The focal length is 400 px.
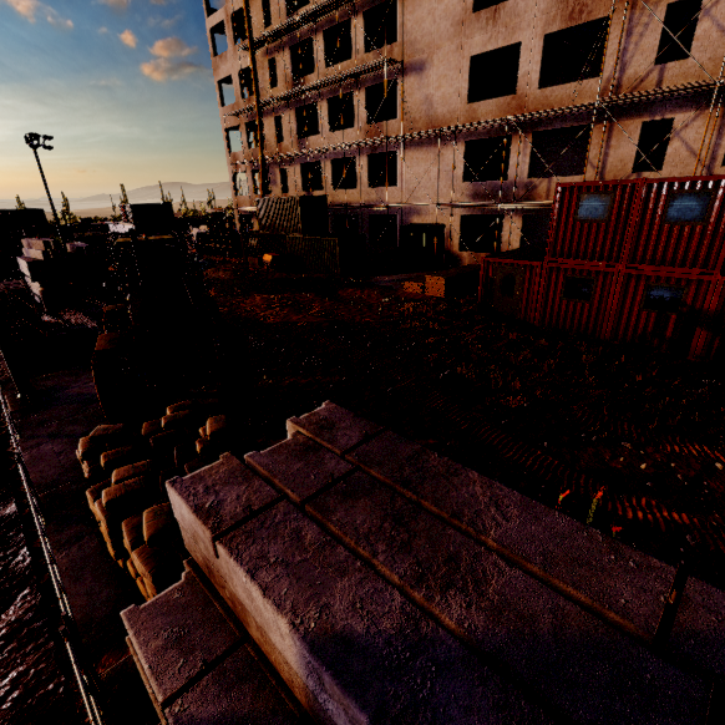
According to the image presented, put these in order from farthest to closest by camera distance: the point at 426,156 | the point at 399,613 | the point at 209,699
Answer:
the point at 426,156
the point at 209,699
the point at 399,613

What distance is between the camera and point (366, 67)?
81.4ft

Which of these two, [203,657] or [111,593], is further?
[111,593]

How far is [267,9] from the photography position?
1321 inches

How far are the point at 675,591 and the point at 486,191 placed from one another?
74.7ft

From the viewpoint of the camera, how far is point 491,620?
2.08 metres

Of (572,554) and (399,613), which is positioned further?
(572,554)

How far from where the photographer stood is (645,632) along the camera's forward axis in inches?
78.9

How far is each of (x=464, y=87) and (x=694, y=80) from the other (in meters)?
10.8

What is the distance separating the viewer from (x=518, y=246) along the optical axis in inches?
911

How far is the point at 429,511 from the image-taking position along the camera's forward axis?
283cm

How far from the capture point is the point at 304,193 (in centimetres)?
3491

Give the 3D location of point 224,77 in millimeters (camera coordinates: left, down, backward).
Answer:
(13097, -26966, -38299)

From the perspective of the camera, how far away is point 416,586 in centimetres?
228

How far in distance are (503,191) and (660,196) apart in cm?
1203

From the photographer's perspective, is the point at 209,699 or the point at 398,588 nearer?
the point at 398,588

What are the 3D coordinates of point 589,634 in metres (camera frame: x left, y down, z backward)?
(-1.15, 1.38, -2.00)

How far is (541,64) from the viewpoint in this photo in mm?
19910

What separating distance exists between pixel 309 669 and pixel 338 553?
0.62m

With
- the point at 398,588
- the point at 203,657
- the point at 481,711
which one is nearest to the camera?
the point at 481,711

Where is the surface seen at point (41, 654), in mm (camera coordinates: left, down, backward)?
(8867, 8072, -10737)

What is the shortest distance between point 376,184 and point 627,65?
16799 mm

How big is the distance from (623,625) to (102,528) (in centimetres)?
626
